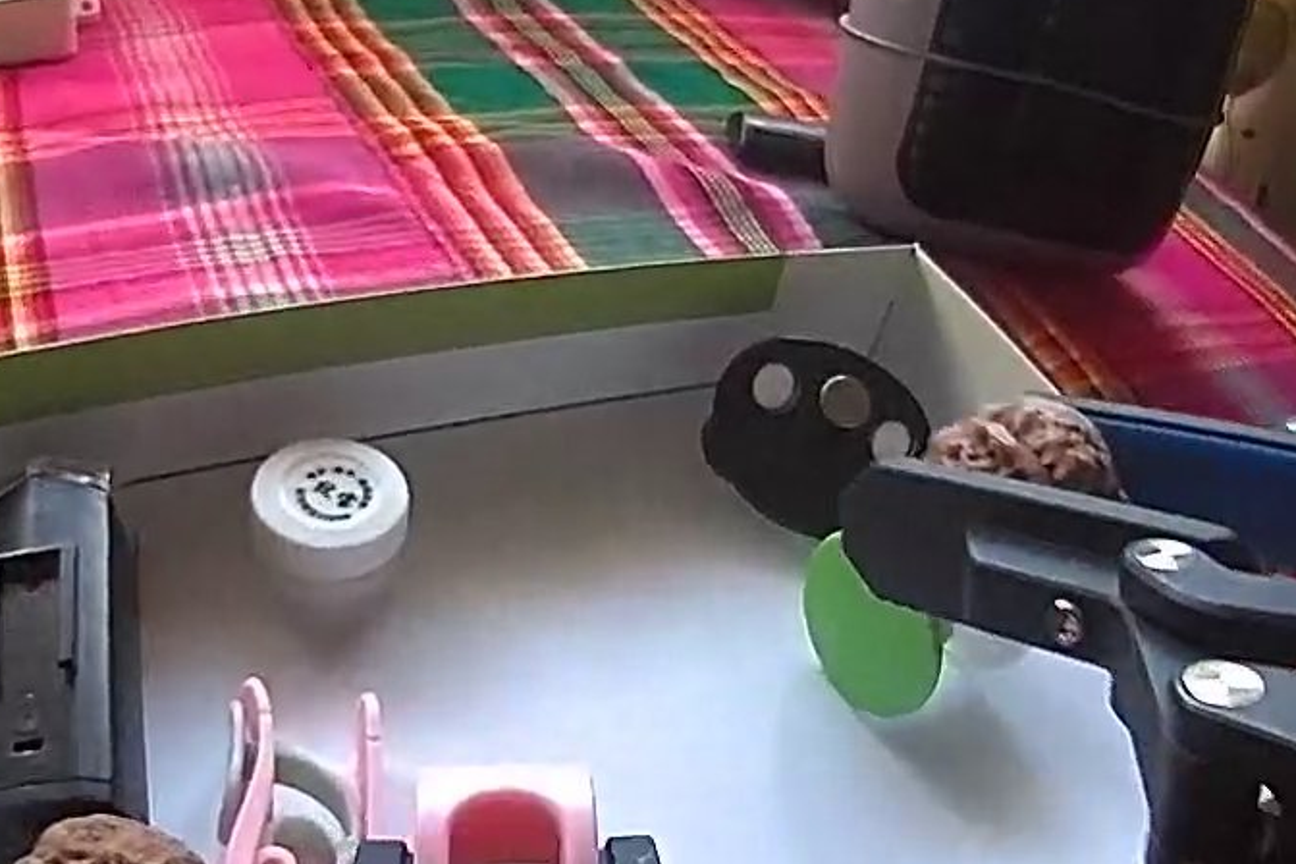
The box at 591,606: which way does the white cap at 332,510 have to move to get there, right or left?
right

Would you say the white cap at 332,510 is wider than 50 mm? Yes or no?
no

